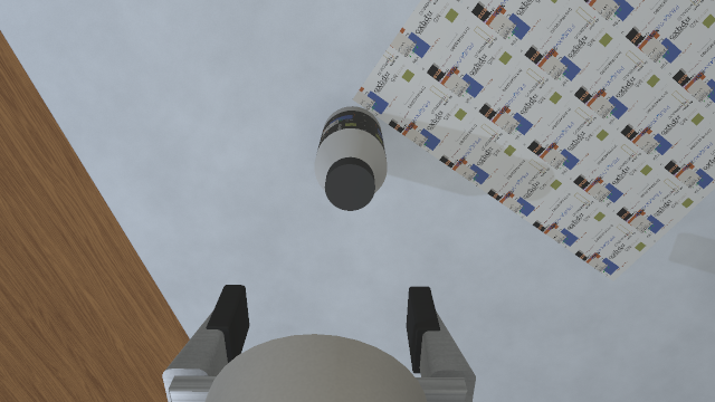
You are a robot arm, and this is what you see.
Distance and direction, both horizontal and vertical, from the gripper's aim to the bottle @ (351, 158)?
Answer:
8 mm to the right and 20 mm up in the gripper's own frame.
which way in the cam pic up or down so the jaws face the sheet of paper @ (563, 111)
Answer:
Up, in the image.
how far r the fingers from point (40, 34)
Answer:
I'd put it at 324 mm.
